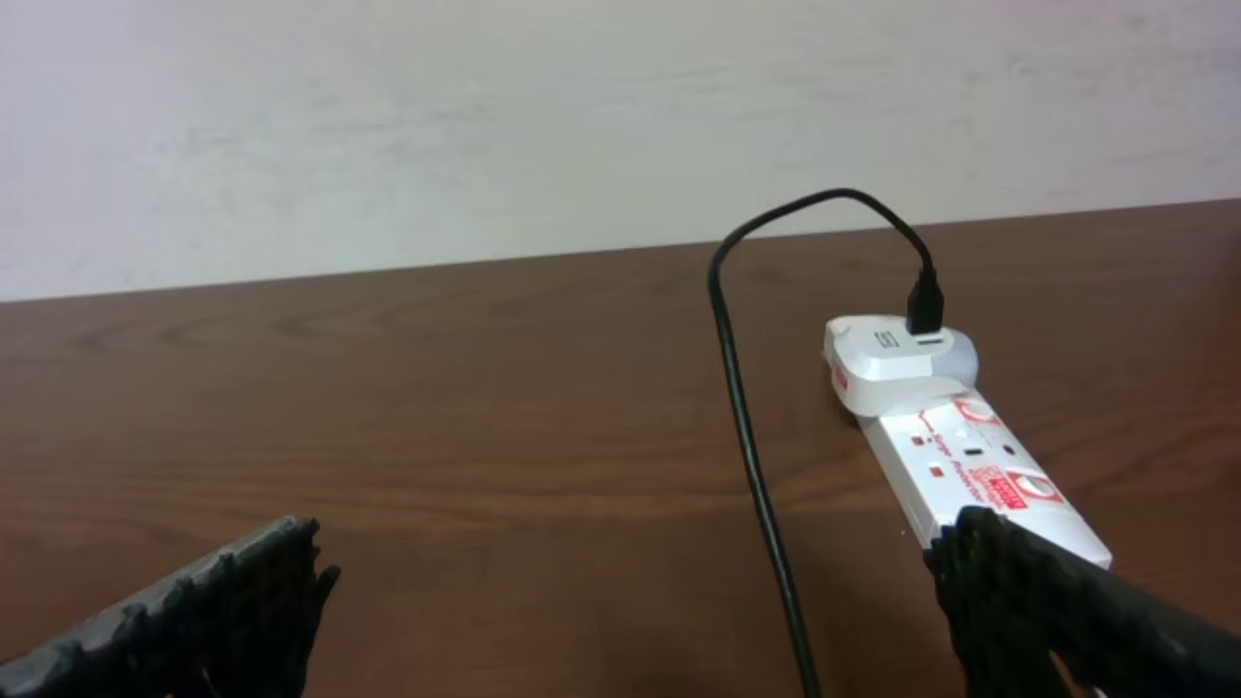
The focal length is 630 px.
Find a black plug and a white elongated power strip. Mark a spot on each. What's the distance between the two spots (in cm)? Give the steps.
Black plug: at (923, 318), depth ≈ 33.2 cm
White elongated power strip: at (958, 464), depth ≈ 29.1 cm
Offset across the image ≈ 6.9 cm
Depth offset = 33.2 − 29.1 = 4.1 cm
Total distance = √(offset across the image² + depth offset²) = √(6.9² + 4.1²) = 8.0 cm
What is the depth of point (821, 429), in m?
0.365
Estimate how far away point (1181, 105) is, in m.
0.554
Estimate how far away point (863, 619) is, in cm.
26.2
